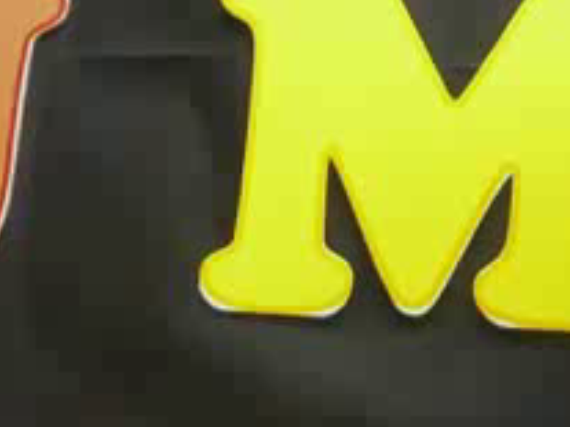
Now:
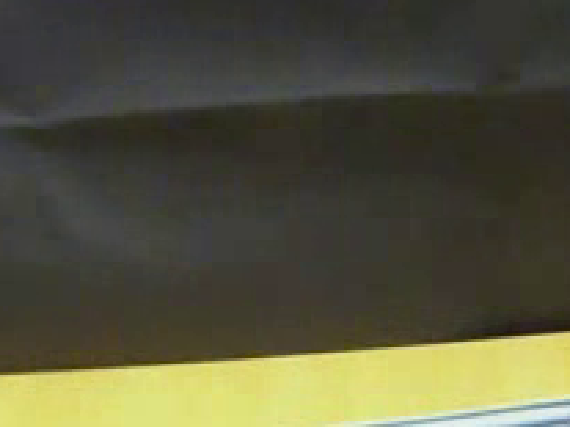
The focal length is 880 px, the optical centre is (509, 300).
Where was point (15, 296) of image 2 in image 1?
out of view
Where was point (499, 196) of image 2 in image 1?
out of view
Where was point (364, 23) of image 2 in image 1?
out of view
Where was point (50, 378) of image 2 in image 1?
out of view
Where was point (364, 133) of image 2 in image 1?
out of view
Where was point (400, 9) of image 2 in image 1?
out of view
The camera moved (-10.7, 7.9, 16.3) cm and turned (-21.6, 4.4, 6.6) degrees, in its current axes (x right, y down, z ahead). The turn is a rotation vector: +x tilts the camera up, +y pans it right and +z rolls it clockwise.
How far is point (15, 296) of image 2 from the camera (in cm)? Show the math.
Match in image 1: out of view, so can't triangulate
Estimated depth ~ 47.1 cm
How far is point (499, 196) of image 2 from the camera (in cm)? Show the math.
Match in image 1: out of view, so can't triangulate
Estimated depth ~ 48.7 cm
